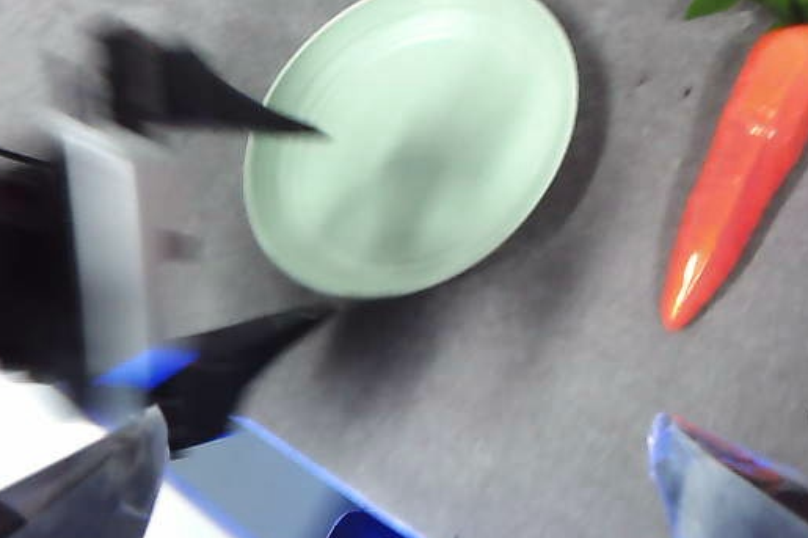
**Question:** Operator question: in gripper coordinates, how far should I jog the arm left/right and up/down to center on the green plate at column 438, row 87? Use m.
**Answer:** 0.015 right, 0.037 up

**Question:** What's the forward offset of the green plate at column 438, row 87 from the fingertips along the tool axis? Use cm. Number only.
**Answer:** 32.1

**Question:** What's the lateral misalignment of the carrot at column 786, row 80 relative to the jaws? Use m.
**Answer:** 0.158 right

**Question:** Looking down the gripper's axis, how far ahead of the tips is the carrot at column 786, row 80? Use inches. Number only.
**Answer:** 7.8

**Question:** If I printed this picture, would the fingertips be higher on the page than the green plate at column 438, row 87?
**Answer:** no

